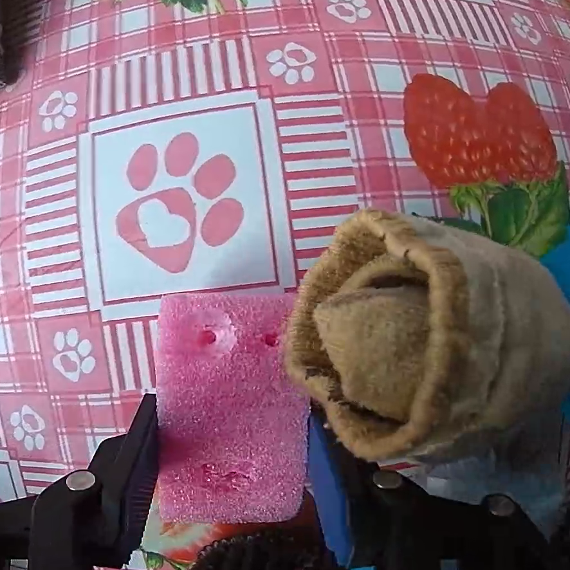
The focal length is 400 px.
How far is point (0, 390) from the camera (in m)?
0.147
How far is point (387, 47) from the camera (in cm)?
12.1
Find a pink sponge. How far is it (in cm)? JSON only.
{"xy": [233, 417], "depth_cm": 10.4}
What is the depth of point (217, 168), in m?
0.132
